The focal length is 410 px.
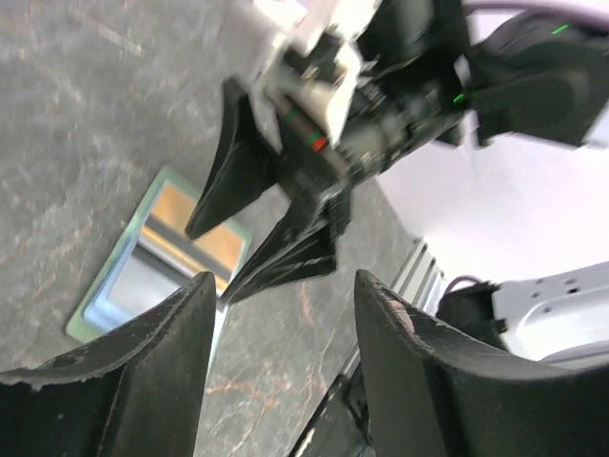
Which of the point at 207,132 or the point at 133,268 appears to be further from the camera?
the point at 207,132

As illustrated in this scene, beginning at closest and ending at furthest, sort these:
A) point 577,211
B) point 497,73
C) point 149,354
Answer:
point 149,354
point 497,73
point 577,211

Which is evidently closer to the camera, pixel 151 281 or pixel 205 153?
pixel 151 281

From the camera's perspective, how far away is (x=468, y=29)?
0.24m

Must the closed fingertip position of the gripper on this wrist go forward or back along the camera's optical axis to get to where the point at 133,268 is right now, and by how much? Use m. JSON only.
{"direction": "forward", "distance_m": 0.129}

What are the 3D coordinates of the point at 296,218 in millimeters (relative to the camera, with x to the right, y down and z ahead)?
(-5, -6, 234)

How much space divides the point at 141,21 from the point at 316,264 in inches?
12.23

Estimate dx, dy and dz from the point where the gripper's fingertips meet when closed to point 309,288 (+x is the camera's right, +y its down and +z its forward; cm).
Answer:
(1.3, 4.4, 28.8)

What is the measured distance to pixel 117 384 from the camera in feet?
0.20

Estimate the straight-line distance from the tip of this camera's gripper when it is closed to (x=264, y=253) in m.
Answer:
0.10

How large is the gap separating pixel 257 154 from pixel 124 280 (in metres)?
0.12

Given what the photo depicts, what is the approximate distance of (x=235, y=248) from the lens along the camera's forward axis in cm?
36.7

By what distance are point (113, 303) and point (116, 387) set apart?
0.22 metres

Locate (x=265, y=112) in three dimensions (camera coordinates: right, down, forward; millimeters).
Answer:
(-25, -72, 257)

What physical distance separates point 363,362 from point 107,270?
0.21 meters

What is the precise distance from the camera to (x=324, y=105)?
0.21 metres

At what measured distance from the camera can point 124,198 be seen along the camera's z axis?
1.006ft

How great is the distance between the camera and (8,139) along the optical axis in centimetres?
25.7

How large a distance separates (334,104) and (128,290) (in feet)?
0.59

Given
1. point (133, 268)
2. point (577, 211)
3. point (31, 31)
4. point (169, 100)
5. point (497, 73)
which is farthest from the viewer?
point (577, 211)

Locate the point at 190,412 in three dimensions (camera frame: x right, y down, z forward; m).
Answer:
(-0.031, 0.049, 0.108)

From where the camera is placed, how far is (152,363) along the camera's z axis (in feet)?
0.26

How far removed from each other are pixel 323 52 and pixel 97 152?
0.21 m

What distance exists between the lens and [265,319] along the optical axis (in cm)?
37.1

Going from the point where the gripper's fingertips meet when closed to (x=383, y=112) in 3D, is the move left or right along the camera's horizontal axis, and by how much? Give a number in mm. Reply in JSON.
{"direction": "right", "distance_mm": 56}

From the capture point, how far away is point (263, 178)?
0.30m

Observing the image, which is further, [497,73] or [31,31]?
[31,31]
